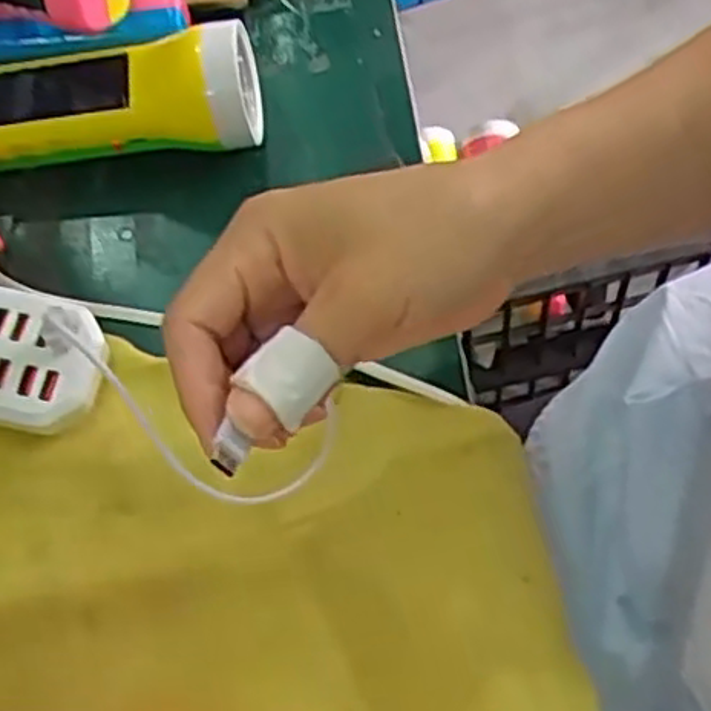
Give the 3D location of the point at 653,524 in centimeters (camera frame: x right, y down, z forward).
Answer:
(13.6, 7.7, 44.0)

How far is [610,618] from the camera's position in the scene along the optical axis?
44.9cm

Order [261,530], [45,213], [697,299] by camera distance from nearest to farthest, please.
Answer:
[261,530] < [45,213] < [697,299]

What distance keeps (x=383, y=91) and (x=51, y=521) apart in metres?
0.249

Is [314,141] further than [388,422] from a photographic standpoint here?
Yes

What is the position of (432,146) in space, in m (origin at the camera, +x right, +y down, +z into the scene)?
(0.065, -0.177, 0.812)

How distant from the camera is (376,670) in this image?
33.2 centimetres

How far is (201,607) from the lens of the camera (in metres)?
0.342

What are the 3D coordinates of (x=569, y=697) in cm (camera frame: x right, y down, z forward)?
(7.3, 11.7, 32.9)

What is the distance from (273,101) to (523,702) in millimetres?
286

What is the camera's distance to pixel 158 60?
1.357ft

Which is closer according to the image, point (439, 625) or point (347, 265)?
point (347, 265)

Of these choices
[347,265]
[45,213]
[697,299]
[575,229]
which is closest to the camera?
[347,265]

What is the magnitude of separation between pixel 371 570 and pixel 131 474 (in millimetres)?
100

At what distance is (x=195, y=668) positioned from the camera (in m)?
0.334

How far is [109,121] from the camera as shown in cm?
41.2

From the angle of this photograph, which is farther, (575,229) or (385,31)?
(385,31)

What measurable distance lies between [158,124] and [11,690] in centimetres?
23.5

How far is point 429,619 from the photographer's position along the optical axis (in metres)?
0.340

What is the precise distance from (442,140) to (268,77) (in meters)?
0.373

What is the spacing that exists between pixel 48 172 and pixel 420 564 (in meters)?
0.240

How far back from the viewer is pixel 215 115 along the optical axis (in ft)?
1.352

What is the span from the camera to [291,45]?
47.2 cm
